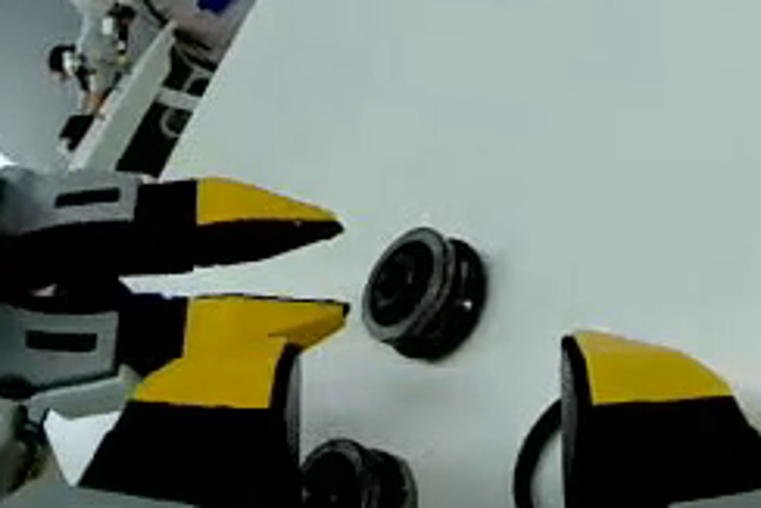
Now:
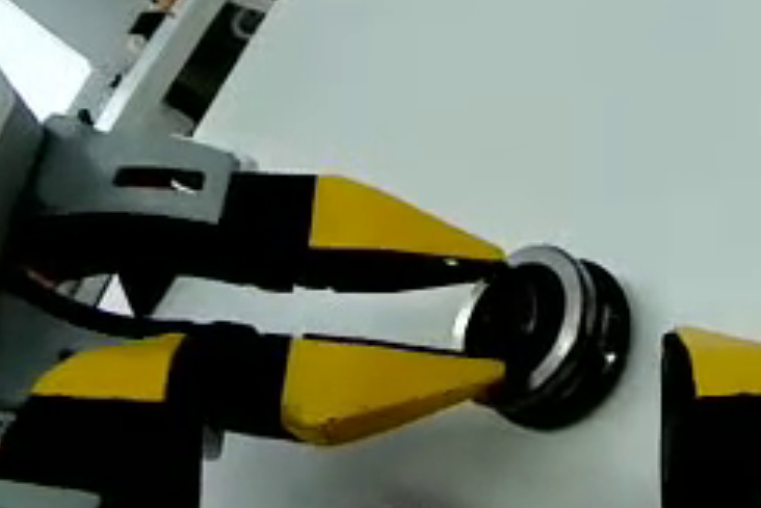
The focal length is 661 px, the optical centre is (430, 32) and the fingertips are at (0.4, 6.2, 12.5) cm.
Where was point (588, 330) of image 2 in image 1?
[449, 284]
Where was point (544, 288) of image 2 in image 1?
[419, 257]
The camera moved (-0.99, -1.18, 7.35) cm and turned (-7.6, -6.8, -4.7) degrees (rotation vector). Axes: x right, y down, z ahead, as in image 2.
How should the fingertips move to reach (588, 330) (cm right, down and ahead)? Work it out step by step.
Match in image 1: (449, 284)
Lens distortion: too large to triangulate
Depth ≈ 12.8 cm
Right of the camera ≈ 3.4 cm
Down from the camera ≈ 6.4 cm
Offset = (right, down, depth) - fingertips = (3.4, 6.4, 12.8) - (0.4, 6.2, 12.5) = (3.0, 0.2, 0.3) cm
Would the fingertips close on that exact spot? maybe
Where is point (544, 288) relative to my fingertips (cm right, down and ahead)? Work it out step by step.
Match in image 1: (419, 257)
Lens distortion: significant, but it mostly cancels in the depth
Without the rotation = (419, 257) rotated by (7.6, 6.8, 4.7) degrees = (482, 165)
Disparity in y = 165 - 288 = -123 px
Pixels from centre = 165 - 32 = 133 px
Depth = (focal length * move down - pixels from centre * move ahead) / disparity = (661 * (-1.18) - 133 * 7.35) / (-123) = (-779.98 - 977.55) / (-123) = -1757.53 / (-123) = 14.3 cm
Right of the camera ≈ 2.6 cm
Down from the camera ≈ 5.9 cm
Offset = (right, down, depth) - fingertips = (2.6, 5.9, 14.3) - (0.4, 6.2, 12.5) = (2.2, -0.3, 1.8) cm
Would the fingertips close on that exact spot? no
